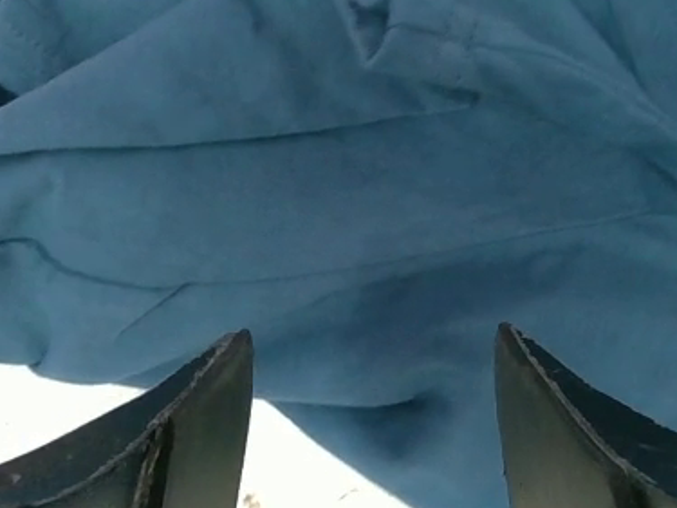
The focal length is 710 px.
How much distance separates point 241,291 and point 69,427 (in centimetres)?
9.3

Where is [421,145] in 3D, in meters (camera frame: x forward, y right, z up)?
(0.193, 0.023, 0.030)

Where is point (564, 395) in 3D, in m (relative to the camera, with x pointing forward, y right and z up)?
(0.103, 0.034, -0.021)

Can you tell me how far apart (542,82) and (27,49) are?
15.5cm

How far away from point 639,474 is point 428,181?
12.6 centimetres

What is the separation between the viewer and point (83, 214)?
0.190 m

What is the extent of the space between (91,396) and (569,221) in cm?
16.4

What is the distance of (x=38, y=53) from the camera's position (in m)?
0.220

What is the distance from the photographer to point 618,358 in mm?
197

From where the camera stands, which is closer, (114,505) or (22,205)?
(114,505)

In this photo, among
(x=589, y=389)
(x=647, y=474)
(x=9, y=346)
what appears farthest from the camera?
(x=9, y=346)

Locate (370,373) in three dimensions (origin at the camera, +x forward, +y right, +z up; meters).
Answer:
(0.198, 0.009, -0.033)

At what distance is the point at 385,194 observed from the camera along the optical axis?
192 millimetres

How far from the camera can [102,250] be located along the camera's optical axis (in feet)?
0.633

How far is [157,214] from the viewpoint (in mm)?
190

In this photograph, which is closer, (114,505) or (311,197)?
(114,505)

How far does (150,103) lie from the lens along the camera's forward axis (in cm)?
18.9

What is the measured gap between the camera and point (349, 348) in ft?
0.650

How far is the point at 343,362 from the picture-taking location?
0.198 m

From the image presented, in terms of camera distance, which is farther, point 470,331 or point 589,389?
point 470,331

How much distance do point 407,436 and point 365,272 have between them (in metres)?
0.050

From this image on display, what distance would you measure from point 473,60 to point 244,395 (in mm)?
85

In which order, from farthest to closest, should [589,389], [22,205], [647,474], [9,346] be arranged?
[9,346], [22,205], [589,389], [647,474]
